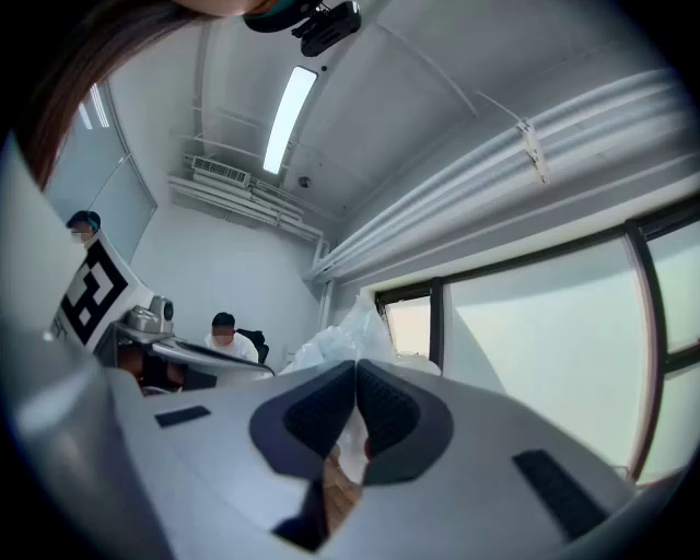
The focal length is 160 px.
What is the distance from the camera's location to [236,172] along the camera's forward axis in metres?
1.814

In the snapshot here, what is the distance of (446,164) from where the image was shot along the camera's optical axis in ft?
4.263

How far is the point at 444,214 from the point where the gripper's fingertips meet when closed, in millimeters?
1170

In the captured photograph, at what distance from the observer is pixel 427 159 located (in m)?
1.556

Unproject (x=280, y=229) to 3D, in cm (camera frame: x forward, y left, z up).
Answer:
(285.8, 134.8, 90.3)

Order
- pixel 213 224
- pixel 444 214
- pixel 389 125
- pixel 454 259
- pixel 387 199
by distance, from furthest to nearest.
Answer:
pixel 213 224 → pixel 387 199 → pixel 389 125 → pixel 454 259 → pixel 444 214

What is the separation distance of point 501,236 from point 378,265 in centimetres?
130.3

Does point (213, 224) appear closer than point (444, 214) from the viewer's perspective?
No

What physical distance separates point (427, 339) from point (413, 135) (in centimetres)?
232.2

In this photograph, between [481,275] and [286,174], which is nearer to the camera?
[481,275]

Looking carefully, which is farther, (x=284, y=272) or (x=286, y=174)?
(x=284, y=272)

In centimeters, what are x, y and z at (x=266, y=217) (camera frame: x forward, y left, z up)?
(239.7, 139.9, 97.8)

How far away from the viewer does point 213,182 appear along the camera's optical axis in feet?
5.810

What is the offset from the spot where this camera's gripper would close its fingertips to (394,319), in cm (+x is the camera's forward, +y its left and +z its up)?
(202.0, -55.7, -51.2)

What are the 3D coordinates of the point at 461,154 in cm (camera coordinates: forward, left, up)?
(116.2, -100.6, 114.7)

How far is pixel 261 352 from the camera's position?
69.50 inches

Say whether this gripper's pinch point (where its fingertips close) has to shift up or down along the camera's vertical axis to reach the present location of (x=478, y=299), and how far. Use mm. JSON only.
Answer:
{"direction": "down", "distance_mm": 128}

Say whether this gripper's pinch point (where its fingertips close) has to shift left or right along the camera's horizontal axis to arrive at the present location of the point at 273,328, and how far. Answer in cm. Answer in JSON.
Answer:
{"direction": "left", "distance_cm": 126.8}

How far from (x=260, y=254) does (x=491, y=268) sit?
3102 mm

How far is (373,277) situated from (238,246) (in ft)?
7.438

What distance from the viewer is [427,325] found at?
1.687 m

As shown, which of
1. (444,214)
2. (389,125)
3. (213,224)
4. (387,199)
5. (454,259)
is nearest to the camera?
(444,214)

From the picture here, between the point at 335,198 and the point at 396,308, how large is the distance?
202.9cm

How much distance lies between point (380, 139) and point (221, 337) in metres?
2.596

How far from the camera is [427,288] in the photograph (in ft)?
5.282

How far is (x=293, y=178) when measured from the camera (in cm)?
226.3

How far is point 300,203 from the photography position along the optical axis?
268.2 centimetres
